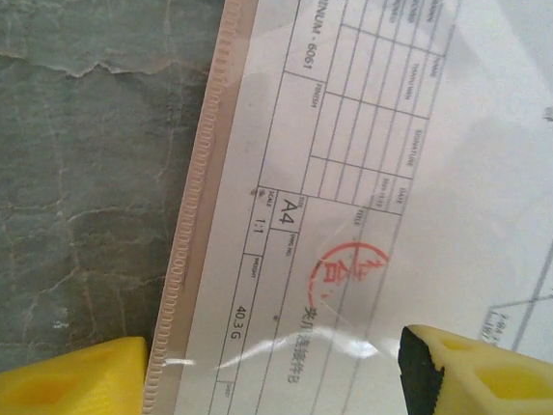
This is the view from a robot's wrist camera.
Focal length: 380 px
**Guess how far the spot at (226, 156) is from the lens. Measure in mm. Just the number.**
86

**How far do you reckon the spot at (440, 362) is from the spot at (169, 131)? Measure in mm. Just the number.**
75

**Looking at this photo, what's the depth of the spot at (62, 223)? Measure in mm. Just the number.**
88

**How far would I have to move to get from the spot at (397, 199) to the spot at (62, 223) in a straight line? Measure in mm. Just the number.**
84

